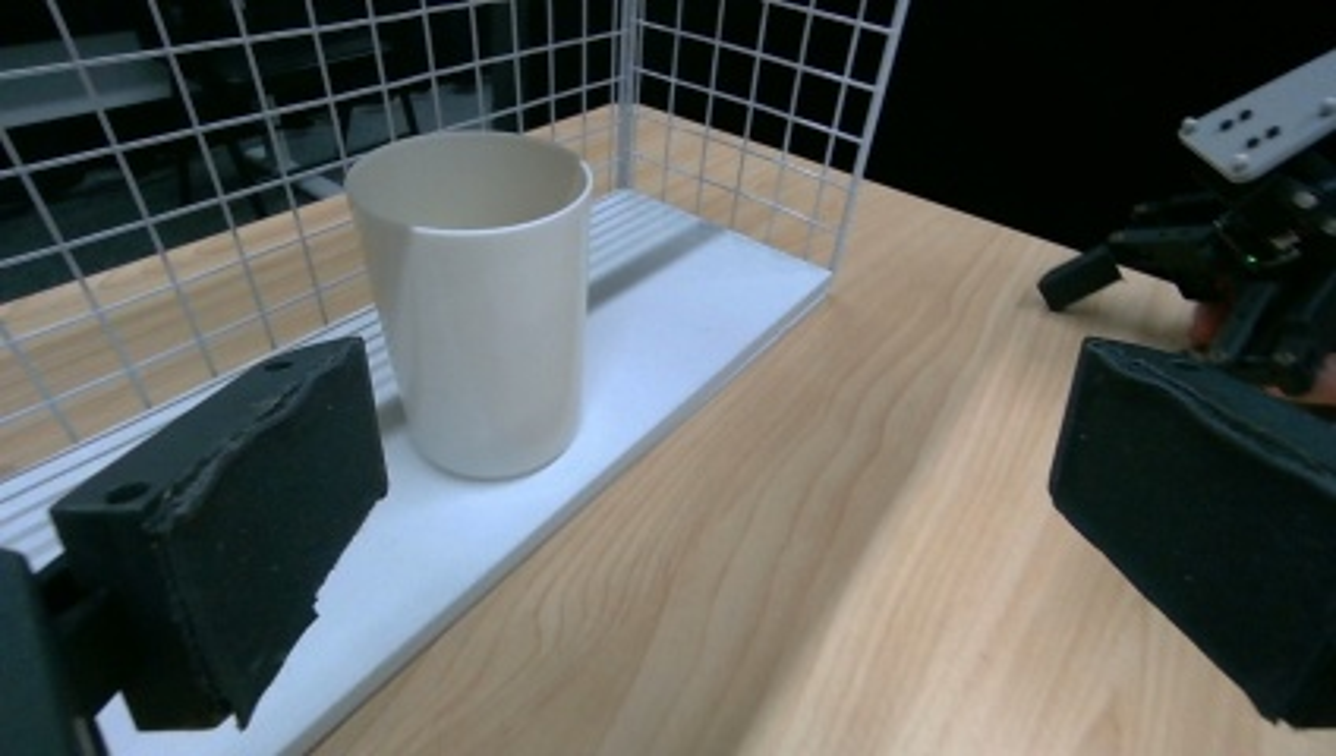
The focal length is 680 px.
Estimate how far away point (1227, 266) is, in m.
0.327
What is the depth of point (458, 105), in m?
0.900
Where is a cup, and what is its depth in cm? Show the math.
Position in the image: (464, 196)
Edges: (469, 133), (469, 477)
Size in the image = 477 - 133 = 344 px
True size ~ 11.8 cm
Distance from the camera = focal length * true size / size in the image = 680 * 11.8 / 344 = 23.3 cm
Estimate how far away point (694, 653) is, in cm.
21.8
